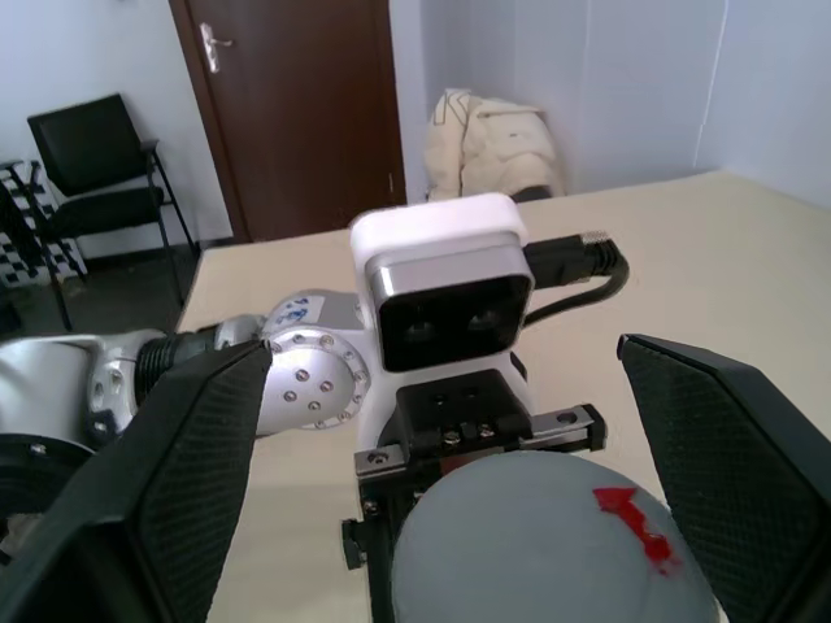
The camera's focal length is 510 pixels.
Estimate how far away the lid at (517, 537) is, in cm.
8.5
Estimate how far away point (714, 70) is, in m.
0.773
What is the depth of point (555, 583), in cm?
7.6
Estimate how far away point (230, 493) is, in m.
0.079
